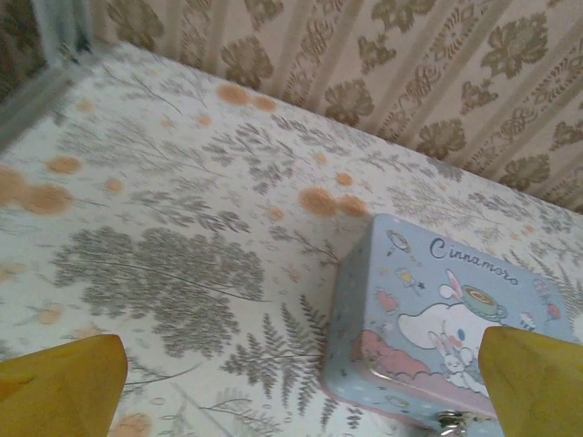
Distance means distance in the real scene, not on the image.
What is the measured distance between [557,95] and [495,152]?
9.7 centimetres

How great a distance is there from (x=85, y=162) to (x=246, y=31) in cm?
24.2

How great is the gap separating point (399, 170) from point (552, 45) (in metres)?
0.210

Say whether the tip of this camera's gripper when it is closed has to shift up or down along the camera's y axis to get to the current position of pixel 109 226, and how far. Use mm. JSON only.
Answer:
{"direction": "up", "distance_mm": 29}

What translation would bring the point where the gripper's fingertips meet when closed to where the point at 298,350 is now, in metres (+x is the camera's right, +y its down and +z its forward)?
(0.001, 0.068, 0.180)

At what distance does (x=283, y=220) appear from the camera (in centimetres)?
34.6

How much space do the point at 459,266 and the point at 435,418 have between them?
0.360ft

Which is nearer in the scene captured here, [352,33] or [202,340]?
[202,340]

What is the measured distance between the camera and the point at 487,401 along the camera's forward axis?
214 mm

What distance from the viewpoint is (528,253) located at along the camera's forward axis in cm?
43.9

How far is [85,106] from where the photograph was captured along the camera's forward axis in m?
0.354

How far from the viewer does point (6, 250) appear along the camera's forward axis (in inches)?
9.82

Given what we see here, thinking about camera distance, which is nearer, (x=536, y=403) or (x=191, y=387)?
(x=536, y=403)

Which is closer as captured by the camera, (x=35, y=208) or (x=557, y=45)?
(x=35, y=208)

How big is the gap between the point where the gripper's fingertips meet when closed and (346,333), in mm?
160

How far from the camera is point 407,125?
19.10 inches

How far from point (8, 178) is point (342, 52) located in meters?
0.362

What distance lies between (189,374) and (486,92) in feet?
1.480

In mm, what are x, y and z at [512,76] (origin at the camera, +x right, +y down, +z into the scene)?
(259, -169, 418)

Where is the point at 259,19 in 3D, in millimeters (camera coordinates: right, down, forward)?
(-41, -232, 409)

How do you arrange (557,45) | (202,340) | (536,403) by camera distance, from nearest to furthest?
1. (536,403)
2. (202,340)
3. (557,45)

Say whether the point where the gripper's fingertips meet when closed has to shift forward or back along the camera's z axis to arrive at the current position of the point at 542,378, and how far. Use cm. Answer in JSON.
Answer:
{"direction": "back", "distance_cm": 2.3}

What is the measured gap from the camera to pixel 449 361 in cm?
22.2

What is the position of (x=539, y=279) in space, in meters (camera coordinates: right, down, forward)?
(0.205, 0.051, 0.294)

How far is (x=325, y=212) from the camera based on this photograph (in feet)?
1.217

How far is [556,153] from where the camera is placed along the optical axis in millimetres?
486

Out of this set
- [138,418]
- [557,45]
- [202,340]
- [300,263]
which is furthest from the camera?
[557,45]
